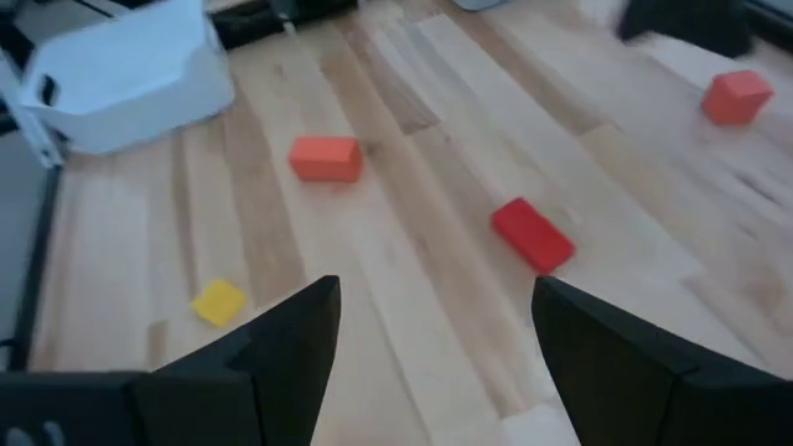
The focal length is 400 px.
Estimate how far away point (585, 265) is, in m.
0.294
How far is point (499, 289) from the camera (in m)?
0.295
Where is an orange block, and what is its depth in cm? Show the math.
Pixel: (739, 93)
Edge pixels: (713, 80), (756, 113)
Span in the image = sqrt((756 - 713)^2 + (113 - 80)^2) = 54 px
True span: about 4.3 cm
Distance from the camera = focal length * true span / span in the image = 400 * 4.3 / 54 = 31.9 cm
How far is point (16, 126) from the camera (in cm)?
52.7
